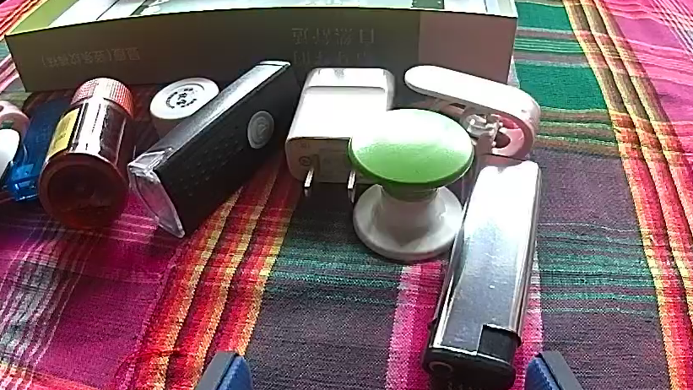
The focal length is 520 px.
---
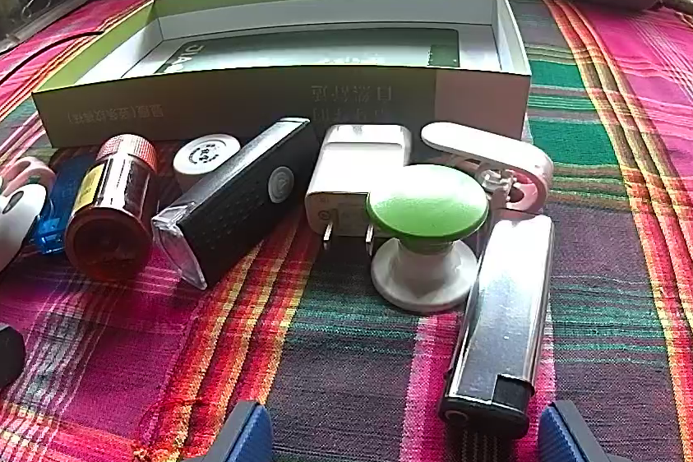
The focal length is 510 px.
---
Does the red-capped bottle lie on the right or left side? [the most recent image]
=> left
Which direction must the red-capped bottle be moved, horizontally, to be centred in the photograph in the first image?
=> right
